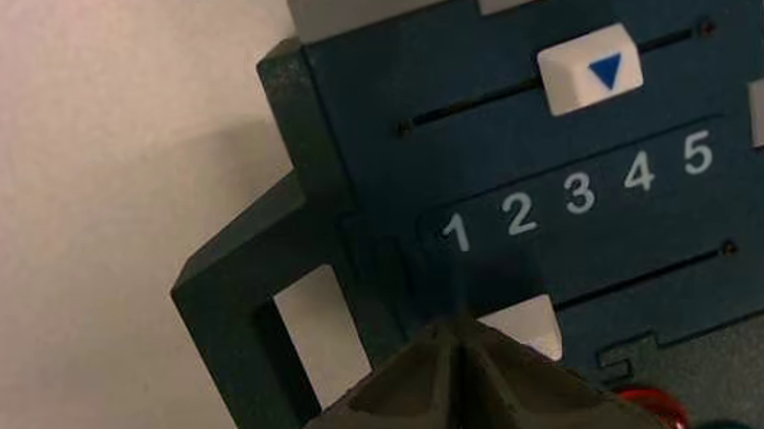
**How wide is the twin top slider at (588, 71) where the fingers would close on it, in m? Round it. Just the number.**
0.02

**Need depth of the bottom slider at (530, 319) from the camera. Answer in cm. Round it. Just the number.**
15

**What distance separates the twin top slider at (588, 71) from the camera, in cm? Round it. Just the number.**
12

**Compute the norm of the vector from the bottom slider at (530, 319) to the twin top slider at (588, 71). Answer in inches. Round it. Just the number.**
2

